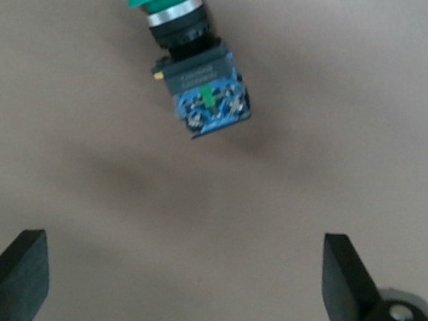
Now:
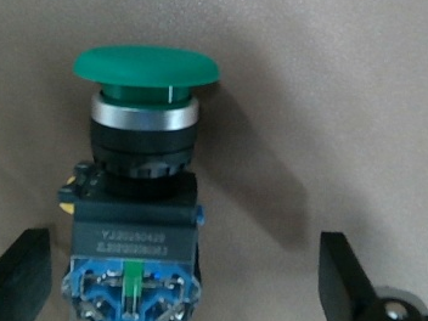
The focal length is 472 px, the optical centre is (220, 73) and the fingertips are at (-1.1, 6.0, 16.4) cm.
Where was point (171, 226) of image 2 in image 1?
[213, 60]
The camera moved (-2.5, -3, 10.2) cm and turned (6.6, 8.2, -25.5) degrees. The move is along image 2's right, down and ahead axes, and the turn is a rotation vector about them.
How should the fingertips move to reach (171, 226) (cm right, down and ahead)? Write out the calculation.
Same point in image 1: (213, 60)
Lens distortion: small
Without the rotation = (213, 60) rotated by (-6.6, -8.2, 25.5) degrees = (141, 96)
Shift in y = 96 - 226 = -130 px
Pixels from centre = 96 - 73 = 23 px
Depth = (focal length * move down - pixels from centre * move ahead) / shift = (472 * (-3) - 23 * 10.2) / (-130) = (-1416 - 234.6) / (-130) = -1650.6 / (-130) = 12.7 cm
Right of the camera = (x - centre x) * depth / focal length = (171 - 220) * 12.7 / 472 = -1.3 cm
Down from the camera = (y - centre y) * depth / focal length = (226 - 73) * 12.7 / 472 = 4.1 cm
Offset = (right, down, depth) - fingertips = (-1.3, 4.1, 12.7) - (-1.1, 6.0, 16.4) = (-0.2, -1.9, -3.7) cm
Would the fingertips close on that exact spot? no
